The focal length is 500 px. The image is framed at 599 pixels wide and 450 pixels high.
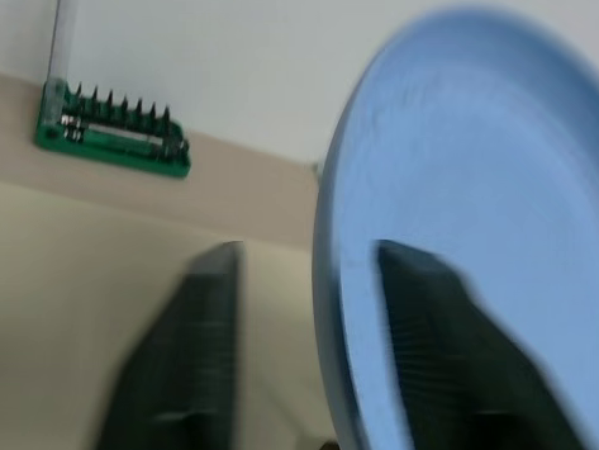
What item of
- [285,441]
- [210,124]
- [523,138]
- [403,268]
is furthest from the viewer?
[210,124]

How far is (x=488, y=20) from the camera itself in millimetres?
188

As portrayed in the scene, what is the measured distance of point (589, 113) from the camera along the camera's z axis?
0.224 metres

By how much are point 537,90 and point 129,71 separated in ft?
1.455

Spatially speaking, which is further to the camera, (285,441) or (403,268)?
(285,441)

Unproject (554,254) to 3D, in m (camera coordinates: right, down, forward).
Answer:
(0.105, 0.012, 0.214)

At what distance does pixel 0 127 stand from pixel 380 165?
41.1cm

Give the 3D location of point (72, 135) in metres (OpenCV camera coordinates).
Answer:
(-0.211, -0.084, 0.449)

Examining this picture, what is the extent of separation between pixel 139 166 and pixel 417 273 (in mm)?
437

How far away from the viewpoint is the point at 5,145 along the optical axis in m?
0.413

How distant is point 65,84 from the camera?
0.499 m

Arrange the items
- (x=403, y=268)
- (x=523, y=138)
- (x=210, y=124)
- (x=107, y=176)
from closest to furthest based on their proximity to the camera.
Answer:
1. (x=403, y=268)
2. (x=523, y=138)
3. (x=107, y=176)
4. (x=210, y=124)

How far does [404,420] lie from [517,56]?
0.552 feet

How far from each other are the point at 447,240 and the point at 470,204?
2.2cm

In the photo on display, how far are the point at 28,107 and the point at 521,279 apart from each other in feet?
1.550

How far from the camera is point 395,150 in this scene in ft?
0.518

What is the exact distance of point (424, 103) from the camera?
0.559ft

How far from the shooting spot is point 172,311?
0.248 ft

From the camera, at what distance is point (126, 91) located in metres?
0.547

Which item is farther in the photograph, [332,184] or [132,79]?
[132,79]

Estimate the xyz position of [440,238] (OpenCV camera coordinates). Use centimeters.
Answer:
(4.6, 0.5, 16.7)

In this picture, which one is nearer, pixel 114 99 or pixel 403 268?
pixel 403 268

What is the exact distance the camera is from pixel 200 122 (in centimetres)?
59.3
